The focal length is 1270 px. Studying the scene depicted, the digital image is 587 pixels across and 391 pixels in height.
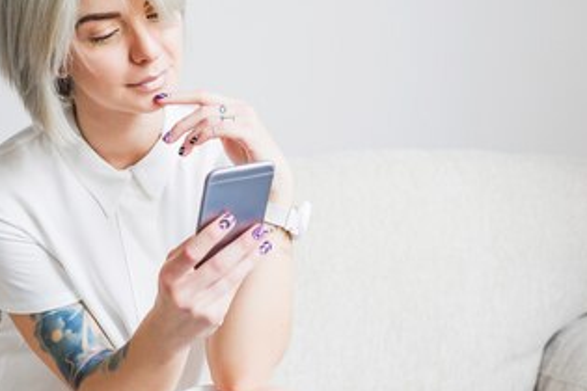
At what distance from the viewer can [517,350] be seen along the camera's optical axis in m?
2.29

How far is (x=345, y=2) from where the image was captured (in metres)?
2.80

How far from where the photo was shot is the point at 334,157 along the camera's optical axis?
89.9 inches

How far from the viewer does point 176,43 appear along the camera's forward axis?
157cm

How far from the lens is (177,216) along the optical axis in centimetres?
171

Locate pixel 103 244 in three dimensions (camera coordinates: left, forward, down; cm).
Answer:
(25, 164, 6)

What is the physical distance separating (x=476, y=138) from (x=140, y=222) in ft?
4.27

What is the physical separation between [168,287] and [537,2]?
1.65 meters

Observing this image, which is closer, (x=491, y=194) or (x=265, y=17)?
(x=491, y=194)

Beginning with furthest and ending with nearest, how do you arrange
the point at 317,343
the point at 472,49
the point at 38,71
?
1. the point at 472,49
2. the point at 317,343
3. the point at 38,71

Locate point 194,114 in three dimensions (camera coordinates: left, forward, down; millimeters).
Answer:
(125, 1604, -103)

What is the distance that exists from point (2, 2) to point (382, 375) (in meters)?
0.99

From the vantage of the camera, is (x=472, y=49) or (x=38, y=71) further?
(x=472, y=49)

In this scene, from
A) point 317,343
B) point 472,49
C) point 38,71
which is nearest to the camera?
point 38,71

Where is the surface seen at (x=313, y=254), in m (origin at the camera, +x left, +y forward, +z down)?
(-0.03, 2.19, 0.10)

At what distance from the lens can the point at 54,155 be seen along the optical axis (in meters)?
1.66

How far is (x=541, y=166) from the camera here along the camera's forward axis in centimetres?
242

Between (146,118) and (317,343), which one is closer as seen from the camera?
(146,118)

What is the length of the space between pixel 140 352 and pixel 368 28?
59.7 inches

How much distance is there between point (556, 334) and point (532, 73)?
684 mm

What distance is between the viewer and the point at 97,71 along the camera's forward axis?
1535mm

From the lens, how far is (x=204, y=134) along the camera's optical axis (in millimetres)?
1602

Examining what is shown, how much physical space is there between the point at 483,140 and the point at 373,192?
0.64 m
